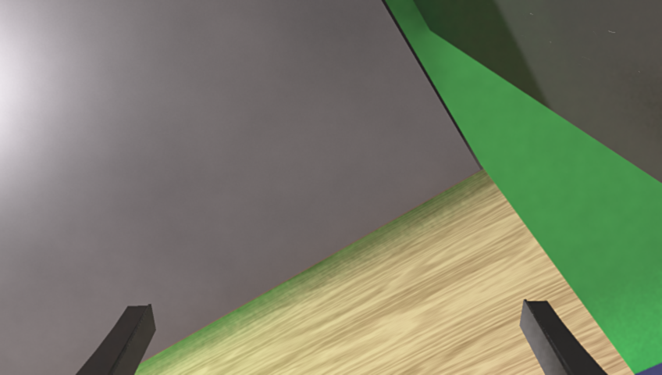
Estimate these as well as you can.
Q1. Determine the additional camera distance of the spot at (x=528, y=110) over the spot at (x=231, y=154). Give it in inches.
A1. 23.9

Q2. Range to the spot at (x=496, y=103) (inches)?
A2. 37.2

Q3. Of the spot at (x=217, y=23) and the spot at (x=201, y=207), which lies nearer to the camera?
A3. spot at (x=217, y=23)

